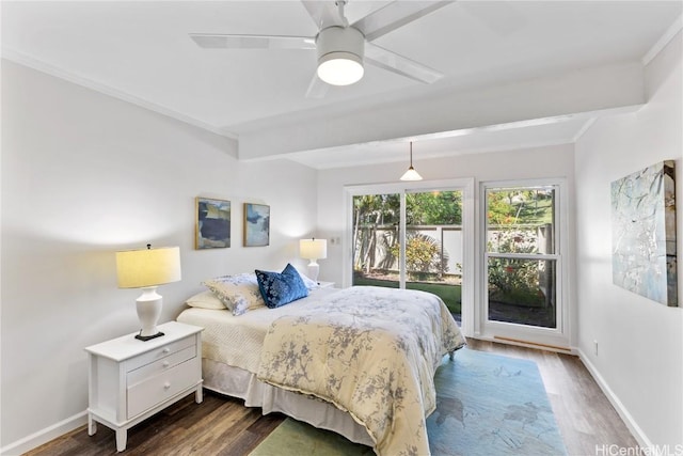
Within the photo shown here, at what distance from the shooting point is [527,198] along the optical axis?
12.6 ft

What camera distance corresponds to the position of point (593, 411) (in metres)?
2.34

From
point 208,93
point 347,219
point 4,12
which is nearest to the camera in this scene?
point 4,12

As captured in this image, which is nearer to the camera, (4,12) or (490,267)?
(4,12)

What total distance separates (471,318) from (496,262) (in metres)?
0.81

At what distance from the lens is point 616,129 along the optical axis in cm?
239

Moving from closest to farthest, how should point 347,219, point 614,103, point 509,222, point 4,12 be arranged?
1. point 4,12
2. point 614,103
3. point 509,222
4. point 347,219

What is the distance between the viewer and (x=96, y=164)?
231 centimetres

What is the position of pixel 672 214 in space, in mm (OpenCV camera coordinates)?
(1801, -75, 1655)

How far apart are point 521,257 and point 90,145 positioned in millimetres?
4537

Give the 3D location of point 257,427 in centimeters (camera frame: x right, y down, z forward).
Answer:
(-60, 143, 218)

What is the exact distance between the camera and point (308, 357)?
2.10 m

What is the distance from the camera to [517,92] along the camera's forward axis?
7.38 ft

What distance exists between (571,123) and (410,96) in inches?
68.9

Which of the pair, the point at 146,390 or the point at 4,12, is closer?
the point at 4,12

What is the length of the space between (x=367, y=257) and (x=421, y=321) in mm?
2472

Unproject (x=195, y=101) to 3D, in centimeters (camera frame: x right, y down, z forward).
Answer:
(-125, -108, 262)

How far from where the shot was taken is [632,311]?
2.14 m

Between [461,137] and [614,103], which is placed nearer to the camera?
[614,103]

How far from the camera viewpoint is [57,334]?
208 centimetres

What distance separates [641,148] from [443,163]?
2280 millimetres

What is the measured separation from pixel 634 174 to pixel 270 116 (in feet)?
9.50

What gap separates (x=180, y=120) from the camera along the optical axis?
2904 mm
